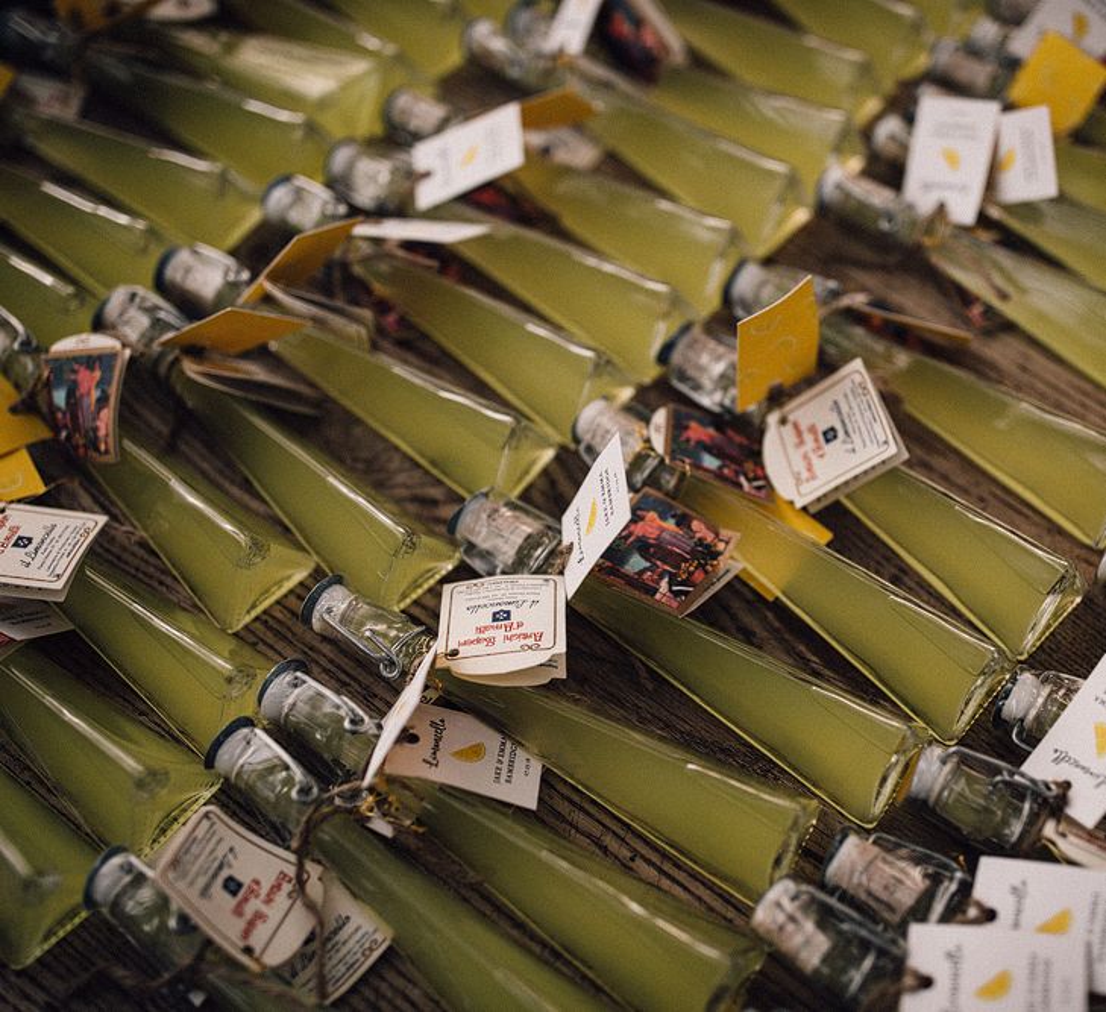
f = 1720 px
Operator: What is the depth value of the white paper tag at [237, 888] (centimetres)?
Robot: 56.9 cm
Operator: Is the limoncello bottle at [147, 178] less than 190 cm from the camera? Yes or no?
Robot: yes
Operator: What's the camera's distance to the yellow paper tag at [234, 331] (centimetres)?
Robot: 66.1 cm
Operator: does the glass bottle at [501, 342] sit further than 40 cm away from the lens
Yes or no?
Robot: yes
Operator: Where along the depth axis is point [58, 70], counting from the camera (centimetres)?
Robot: 82.7 cm
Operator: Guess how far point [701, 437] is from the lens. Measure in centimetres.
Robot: 66.6 cm
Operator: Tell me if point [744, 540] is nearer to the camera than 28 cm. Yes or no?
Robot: no
